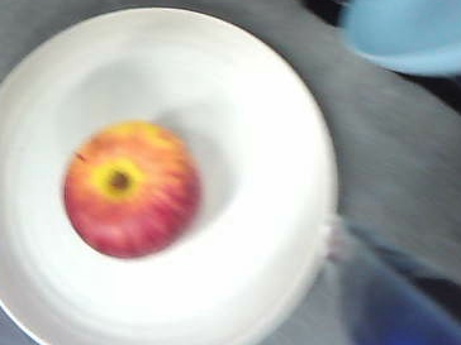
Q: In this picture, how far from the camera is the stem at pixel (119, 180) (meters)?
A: Roughly 0.267 m.
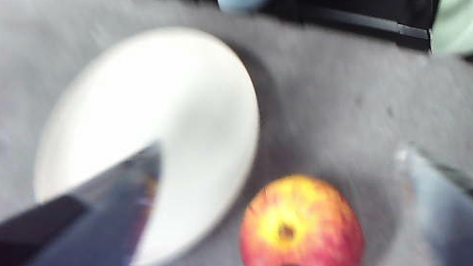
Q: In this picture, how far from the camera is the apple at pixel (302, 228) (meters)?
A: Roughly 0.242 m.
